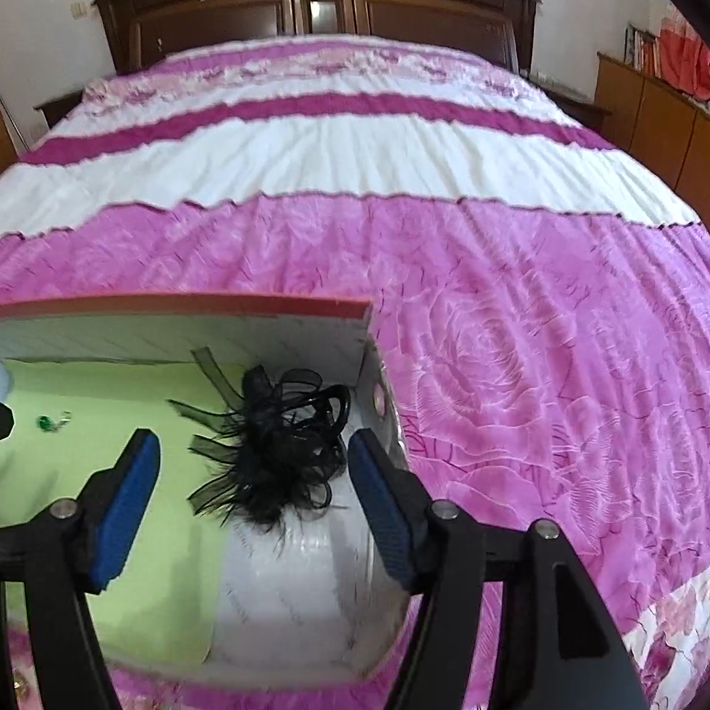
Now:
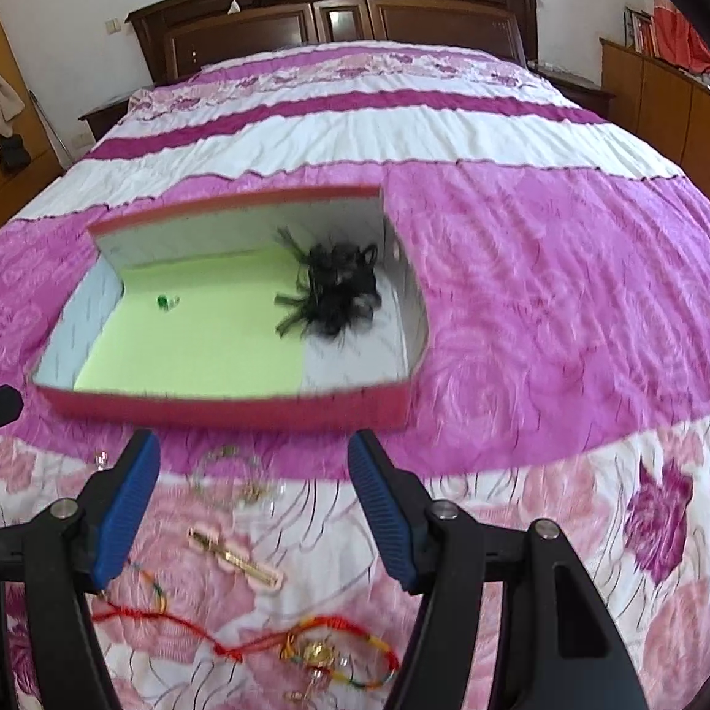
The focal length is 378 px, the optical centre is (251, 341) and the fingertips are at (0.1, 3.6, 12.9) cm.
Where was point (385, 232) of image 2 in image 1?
[364, 362]
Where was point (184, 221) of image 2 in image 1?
[72, 318]
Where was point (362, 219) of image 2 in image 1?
[329, 341]
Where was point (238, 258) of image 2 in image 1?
[144, 369]
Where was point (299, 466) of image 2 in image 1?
[213, 698]
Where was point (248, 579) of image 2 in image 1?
out of view
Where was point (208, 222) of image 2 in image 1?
[104, 323]
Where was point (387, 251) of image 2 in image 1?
[364, 388]
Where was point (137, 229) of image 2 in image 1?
[12, 322]
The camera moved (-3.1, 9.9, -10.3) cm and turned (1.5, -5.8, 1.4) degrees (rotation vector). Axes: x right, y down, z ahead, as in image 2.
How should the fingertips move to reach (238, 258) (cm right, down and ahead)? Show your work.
Same point in image 1: (144, 369)
Lens distortion: small
With the camera's turn undone = (144, 369) rotated by (-1.5, 5.8, -1.4) degrees = (185, 380)
Parallax in y = 380 - 258 = 122 px
Pixels from centre = 380 - 341 = 39 px
Depth = (focal length × move down - pixels from centre × move ahead) / parallax = (378 × 9.9 - 39 × (-10.3)) / 122 = (3742.2 - (-401.7)) / 122 = 4143.9 / 122 = 34.0 cm
Right of the camera ≈ -1.2 cm
Down from the camera ≈ -7.6 cm
Offset = (right, down, depth) - fingertips = (-1.2, -7.6, 34.0) - (0.1, 3.6, 12.9) = (-1.3, -11.2, 21.1) cm
Between the fingers? no
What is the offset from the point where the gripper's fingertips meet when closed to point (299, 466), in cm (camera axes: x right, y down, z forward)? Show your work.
Same point in image 1: (213, 698)
Lens distortion: too large to triangulate
Depth by eye ≈ 21.8 cm
Right of the camera ≈ 2.9 cm
Down from the camera ≈ 7.5 cm
Offset = (right, down, depth) - fingertips = (2.9, 7.5, 21.8) - (0.1, 3.6, 12.9) = (2.8, 3.9, 8.9) cm
Between the fingers? no
